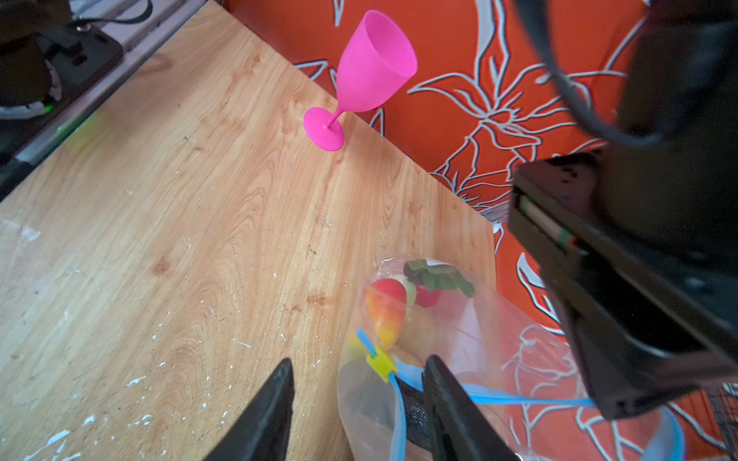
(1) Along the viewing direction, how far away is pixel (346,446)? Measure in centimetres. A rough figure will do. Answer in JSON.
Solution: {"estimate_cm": 30}
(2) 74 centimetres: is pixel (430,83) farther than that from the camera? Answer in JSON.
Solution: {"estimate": false}
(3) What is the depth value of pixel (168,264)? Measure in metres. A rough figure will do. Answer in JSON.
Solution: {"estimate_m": 0.26}
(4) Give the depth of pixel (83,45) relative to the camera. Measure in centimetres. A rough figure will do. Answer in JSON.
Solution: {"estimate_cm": 26}
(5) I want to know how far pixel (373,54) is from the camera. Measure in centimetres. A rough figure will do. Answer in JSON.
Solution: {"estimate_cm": 29}
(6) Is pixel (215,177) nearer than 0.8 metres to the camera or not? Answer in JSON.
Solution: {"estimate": true}
